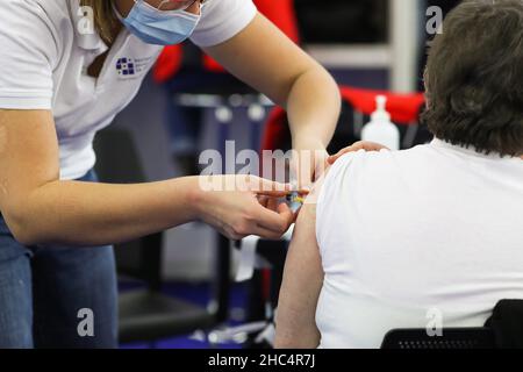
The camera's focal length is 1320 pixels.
The extra depth of the black chair seen at [148, 262] over pixel [23, 101] is 1.80 m.
From the camera's viewpoint, the farther of pixel [21, 302] and the white bottle is the white bottle.
Seen from the camera, pixel [33, 105] lies at a depth of 3.02 m.
In the real scene, the white bottle seen at [381, 127] and the black chair seen at [148, 262] are separated by 1.20 m, point to point.
In this image, the depth of pixel [228, 195] is roughly 2.92 m.
